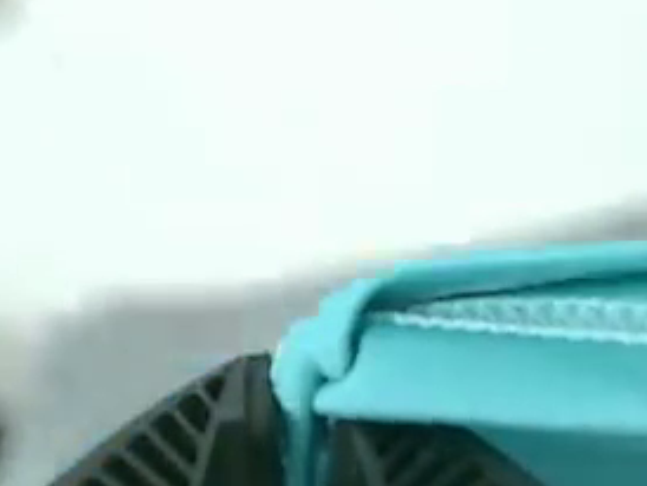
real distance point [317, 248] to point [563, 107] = 17.4 cm
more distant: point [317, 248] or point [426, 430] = point [317, 248]
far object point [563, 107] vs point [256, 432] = point [563, 107]
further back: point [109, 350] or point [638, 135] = point [109, 350]
